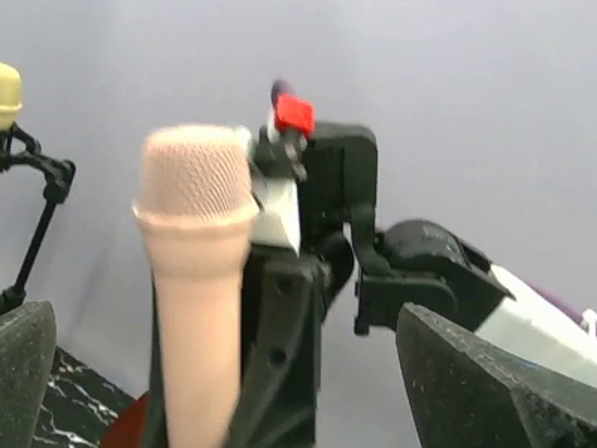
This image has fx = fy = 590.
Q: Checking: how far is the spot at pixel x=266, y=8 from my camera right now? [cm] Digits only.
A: 63.6
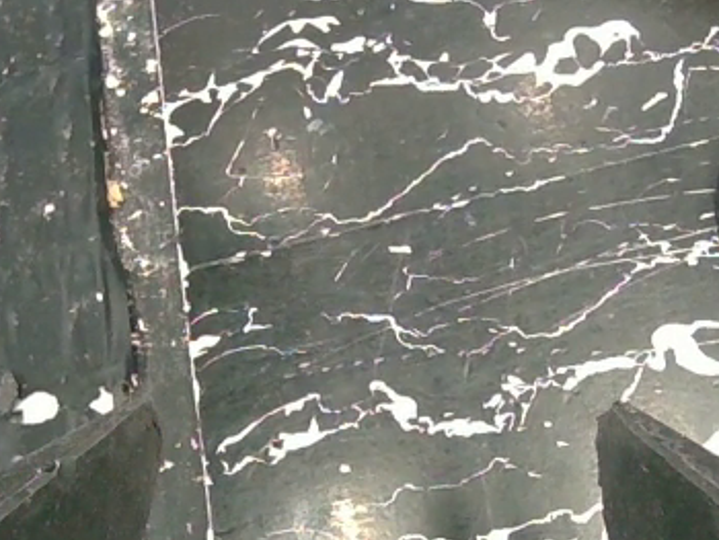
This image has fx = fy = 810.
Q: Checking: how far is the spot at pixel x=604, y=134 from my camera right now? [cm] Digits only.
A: 31.4
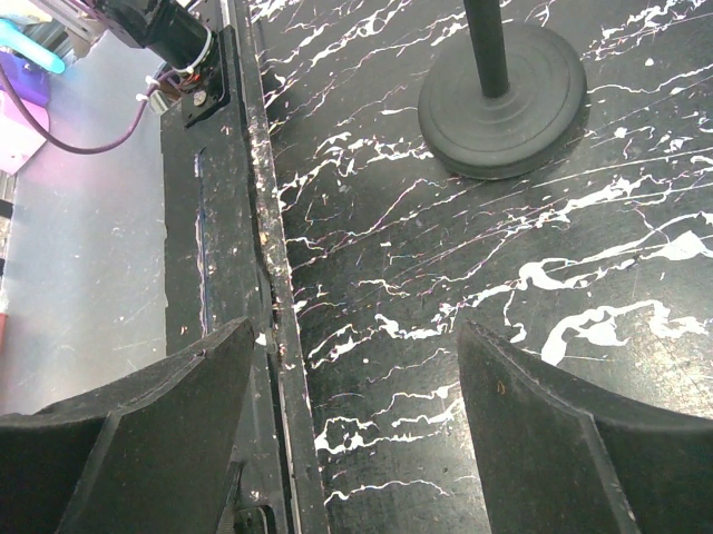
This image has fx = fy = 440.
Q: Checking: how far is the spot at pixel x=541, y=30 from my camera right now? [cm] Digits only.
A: 30.7
